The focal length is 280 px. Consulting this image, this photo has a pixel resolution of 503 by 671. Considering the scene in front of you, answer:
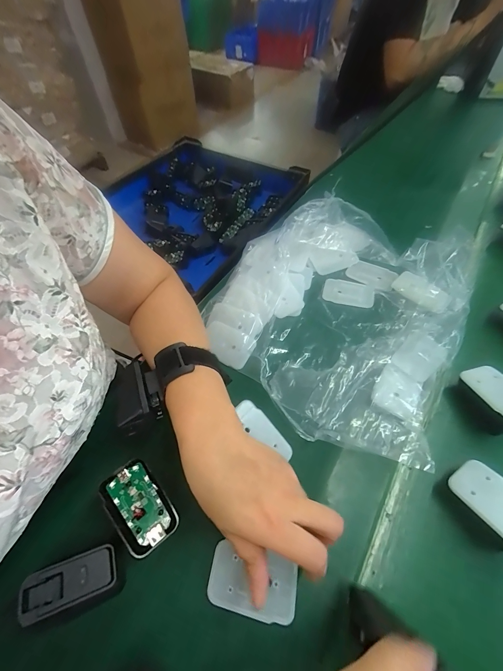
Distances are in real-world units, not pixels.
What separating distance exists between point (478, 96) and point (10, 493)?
1080 millimetres

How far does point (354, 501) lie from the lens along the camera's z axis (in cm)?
26.3

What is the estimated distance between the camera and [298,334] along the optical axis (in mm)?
365

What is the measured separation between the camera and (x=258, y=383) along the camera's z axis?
1.087 ft

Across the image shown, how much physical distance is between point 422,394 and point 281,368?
0.153 m

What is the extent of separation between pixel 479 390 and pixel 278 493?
23.9 centimetres

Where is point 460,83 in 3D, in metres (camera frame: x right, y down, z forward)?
(0.492, -0.593, 0.662)

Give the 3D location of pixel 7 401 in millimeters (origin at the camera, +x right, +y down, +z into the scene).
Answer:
(-135, 37, 155)

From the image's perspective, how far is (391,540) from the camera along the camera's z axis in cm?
25.3

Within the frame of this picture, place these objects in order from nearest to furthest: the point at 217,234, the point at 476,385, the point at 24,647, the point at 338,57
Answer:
the point at 24,647 → the point at 476,385 → the point at 217,234 → the point at 338,57

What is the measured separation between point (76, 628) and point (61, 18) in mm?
1894

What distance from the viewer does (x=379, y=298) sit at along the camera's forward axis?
38.5cm

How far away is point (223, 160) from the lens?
0.865m

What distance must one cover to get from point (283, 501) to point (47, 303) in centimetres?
20.0

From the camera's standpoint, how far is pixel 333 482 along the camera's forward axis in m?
0.273

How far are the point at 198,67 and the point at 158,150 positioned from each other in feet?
2.114

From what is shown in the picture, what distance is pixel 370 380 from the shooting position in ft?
0.931

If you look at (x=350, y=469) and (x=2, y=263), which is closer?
(x=2, y=263)

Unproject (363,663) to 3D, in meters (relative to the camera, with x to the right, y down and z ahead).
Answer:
(0.058, 0.170, 0.145)

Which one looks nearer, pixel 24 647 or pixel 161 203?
pixel 24 647

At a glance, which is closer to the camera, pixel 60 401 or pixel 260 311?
pixel 60 401

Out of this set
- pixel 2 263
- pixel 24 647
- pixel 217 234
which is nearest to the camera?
pixel 2 263

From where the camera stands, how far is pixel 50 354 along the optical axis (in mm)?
173
